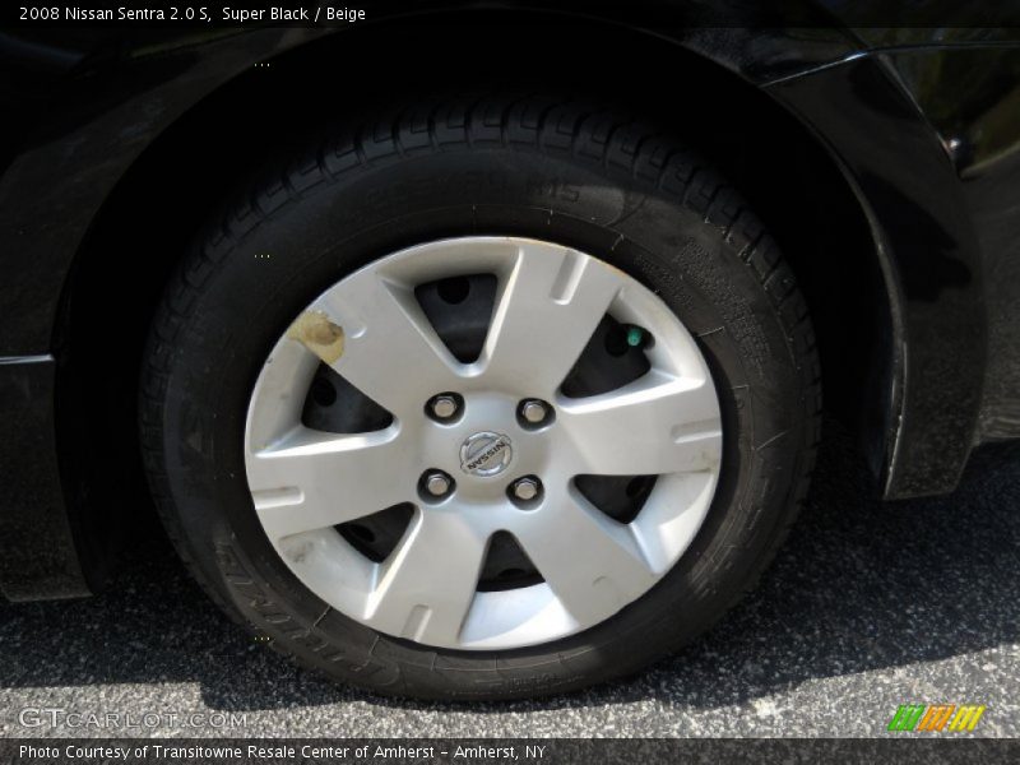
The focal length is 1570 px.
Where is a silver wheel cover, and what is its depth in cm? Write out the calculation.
Position in the image: (478, 497)
Edges: (245, 463), (719, 432)
Apparent span = sqrt((719 - 245)**2 + (463 - 432)**2) = 475 px
Physical span ~ 44.4 cm
Distance from the camera = focal length * physical span / apparent span = 1570 * 44.4 / 475 = 146.8 cm
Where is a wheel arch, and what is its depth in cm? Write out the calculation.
Position in the image: (291, 115)
Edges: (68, 281), (845, 179)
Apparent span = sqrt((845 - 68)**2 + (281 - 179)**2) = 784 px
Physical span ~ 73.5 cm
Distance from the camera = focal length * physical span / apparent span = 1570 * 73.5 / 784 = 147.2 cm
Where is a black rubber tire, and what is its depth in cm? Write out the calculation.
Position in the image: (462, 198)
Edges: (145, 397), (808, 320)
Apparent span = sqrt((808 - 145)**2 + (397 - 320)**2) = 667 px
Physical span ~ 60.8 cm
Distance from the camera = focal length * physical span / apparent span = 1570 * 60.8 / 667 = 143.1 cm
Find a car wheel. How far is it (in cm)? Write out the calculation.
Position in the image: (483, 398)
Edges: (142, 439), (815, 357)
Apparent span = sqrt((815 - 142)**2 + (439 - 357)**2) = 678 px
Physical span ~ 63.0 cm
Distance from the camera = focal length * physical span / apparent span = 1570 * 63.0 / 678 = 145.9 cm
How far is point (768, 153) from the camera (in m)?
1.510
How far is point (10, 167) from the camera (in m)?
1.317
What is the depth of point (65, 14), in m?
1.280
